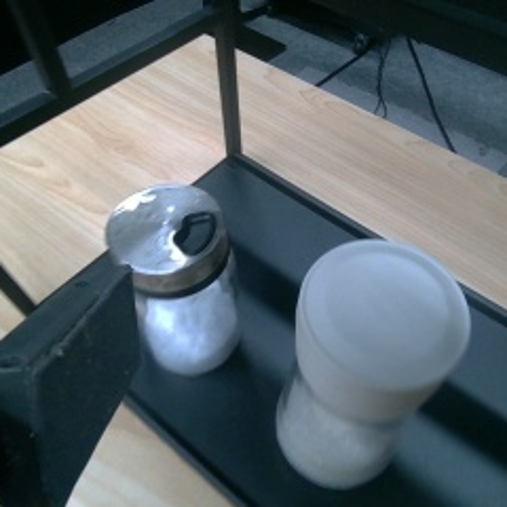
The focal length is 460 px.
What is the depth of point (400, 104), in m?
1.555
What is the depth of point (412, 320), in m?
0.144
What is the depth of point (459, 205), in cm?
37.4
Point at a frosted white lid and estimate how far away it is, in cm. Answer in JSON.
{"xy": [383, 309], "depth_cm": 14.6}
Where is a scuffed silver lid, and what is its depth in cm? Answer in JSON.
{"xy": [165, 231], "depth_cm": 20.0}
